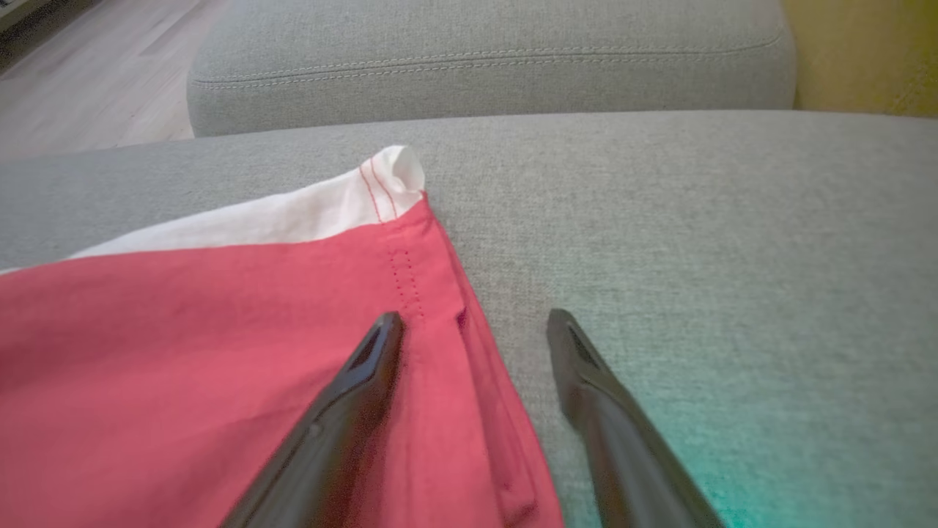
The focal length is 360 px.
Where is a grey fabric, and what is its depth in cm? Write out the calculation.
Position in the image: (308, 63)
Edge pixels: (192, 69), (792, 41)
Size in pixels = √((792 − 192)² + (69 − 41)²) = 601 px
Actual size ≈ 49.6 cm
Distance = focal length × actual size / size in pixels = 360 × 49.6 / 601 = 29.7 cm
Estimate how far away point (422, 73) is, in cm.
27.6
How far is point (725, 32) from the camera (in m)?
0.246
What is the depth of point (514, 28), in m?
0.261
